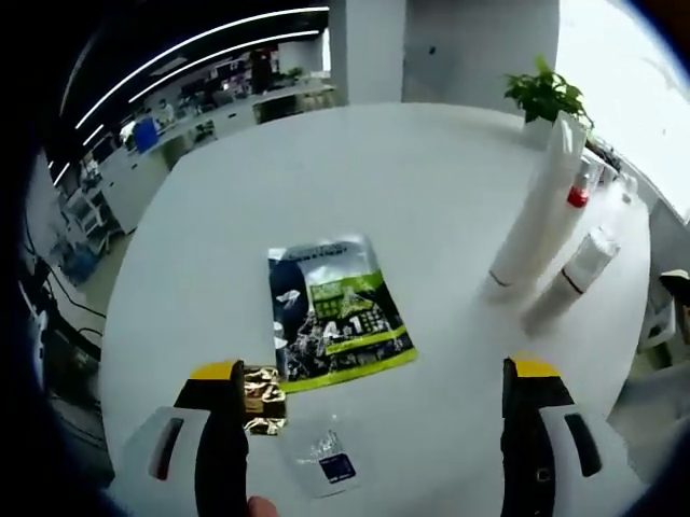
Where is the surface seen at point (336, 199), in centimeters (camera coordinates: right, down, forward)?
(-4.4, -9.6, 32.2)

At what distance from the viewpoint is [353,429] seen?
14.0 centimetres

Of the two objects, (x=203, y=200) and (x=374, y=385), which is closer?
(x=374, y=385)

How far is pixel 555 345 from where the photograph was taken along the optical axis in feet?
0.555

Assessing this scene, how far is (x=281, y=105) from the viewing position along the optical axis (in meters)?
2.264

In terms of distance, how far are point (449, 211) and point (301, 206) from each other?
0.212 meters

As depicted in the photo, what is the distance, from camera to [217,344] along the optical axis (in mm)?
181

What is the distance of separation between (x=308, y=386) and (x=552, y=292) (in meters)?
0.216

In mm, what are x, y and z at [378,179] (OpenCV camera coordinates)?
(20, -143, 361)

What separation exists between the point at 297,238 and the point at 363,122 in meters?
0.541

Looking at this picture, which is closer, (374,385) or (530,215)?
(530,215)

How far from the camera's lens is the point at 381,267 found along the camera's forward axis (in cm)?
24.0

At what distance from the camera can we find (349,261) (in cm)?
24.5

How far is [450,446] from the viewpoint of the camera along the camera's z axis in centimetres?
12.6

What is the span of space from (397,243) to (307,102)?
309.7 centimetres

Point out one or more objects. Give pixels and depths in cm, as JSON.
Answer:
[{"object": "green sachet", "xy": [334, 312], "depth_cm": 20.5}]

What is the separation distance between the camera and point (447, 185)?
351 mm

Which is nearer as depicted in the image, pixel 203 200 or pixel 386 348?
pixel 386 348
